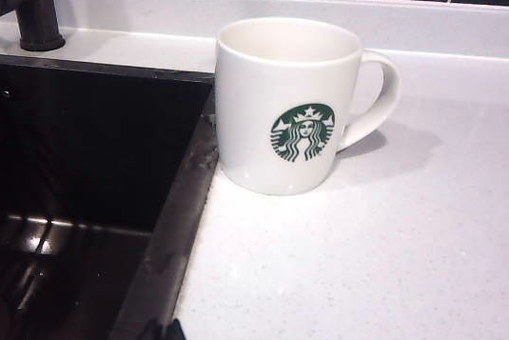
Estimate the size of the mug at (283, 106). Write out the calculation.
Real span: about 12.3 cm
Opposite edges: (216, 106), (394, 106)
Span in pixels = 394 - 216 = 178 px
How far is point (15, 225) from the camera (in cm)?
53.2
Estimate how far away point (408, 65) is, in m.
0.473
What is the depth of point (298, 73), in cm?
22.8
